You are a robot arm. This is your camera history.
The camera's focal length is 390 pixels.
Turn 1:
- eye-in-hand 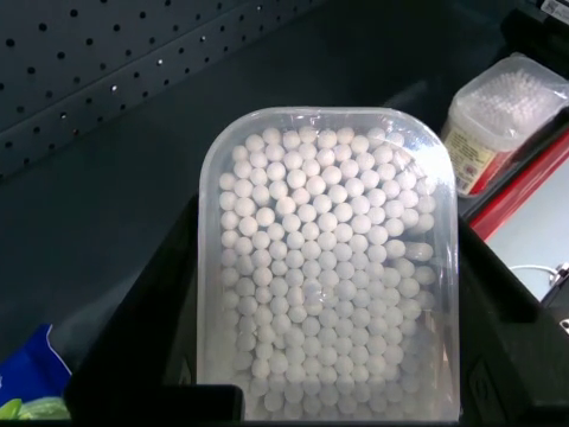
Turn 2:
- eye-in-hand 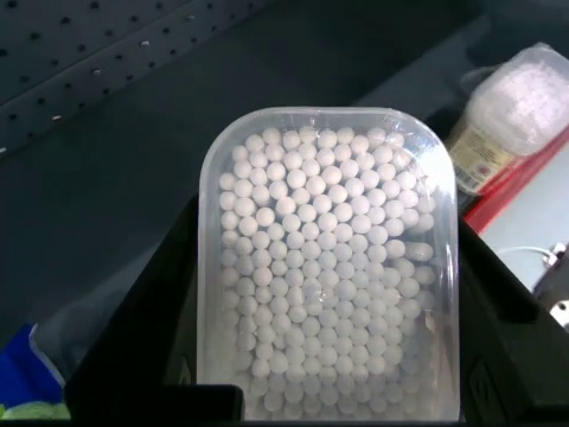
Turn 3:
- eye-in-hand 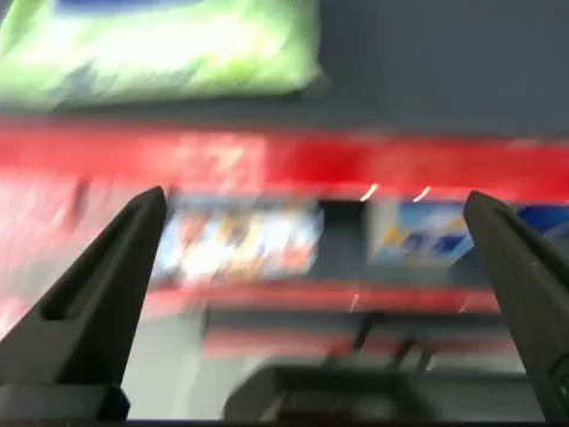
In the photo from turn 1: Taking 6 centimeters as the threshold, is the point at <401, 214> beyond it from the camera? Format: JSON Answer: {"estimate": true}
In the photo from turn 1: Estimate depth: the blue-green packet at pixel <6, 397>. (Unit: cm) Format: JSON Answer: {"estimate_cm": 23.2}
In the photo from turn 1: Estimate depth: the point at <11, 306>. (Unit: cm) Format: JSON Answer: {"estimate_cm": 28.6}
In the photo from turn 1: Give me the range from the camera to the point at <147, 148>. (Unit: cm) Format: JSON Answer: {"estimate_cm": 35.5}
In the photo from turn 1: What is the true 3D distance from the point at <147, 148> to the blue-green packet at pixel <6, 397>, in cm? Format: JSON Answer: {"estimate_cm": 21.4}
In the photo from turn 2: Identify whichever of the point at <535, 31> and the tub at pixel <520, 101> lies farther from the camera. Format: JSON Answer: {"estimate": "point at <535, 31>"}
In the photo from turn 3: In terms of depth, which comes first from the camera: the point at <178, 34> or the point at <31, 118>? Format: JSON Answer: {"estimate": "point at <178, 34>"}
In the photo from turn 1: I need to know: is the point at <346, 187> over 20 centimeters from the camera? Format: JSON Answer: {"estimate": false}
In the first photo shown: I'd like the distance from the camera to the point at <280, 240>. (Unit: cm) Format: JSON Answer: {"estimate_cm": 10.3}
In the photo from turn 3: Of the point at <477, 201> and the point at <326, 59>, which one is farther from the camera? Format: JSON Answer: {"estimate": "point at <326, 59>"}
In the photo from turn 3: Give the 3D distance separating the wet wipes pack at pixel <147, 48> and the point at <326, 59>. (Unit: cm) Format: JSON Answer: {"estimate_cm": 10.8}
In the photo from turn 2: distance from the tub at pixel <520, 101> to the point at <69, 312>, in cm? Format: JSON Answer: {"estimate_cm": 34.0}
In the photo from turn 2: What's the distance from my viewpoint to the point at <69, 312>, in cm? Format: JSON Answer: {"estimate_cm": 27.4}
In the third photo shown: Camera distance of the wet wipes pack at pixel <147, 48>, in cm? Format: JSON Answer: {"estimate_cm": 21.0}
